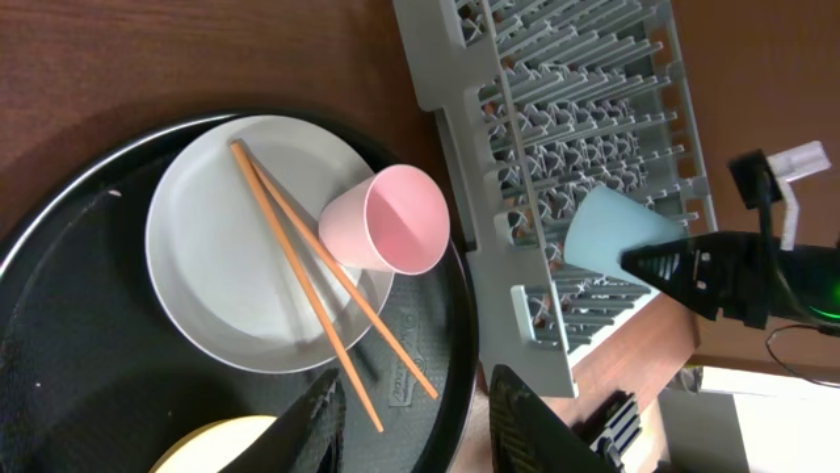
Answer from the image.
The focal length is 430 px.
Q1. Viewed in portrait after an anticlockwise quarter-turn, does the white plate located at <229, 291> lie toward the top or bottom?
A1. bottom

Q2. If the image were flipped top to bottom before planning, on which side, left or right, would the white plate located at <229, 291> appear?
A2. left

Q3. Does dragging the round black tray located at <112, 388> leftward take it away from the middle of the image?
A3. yes

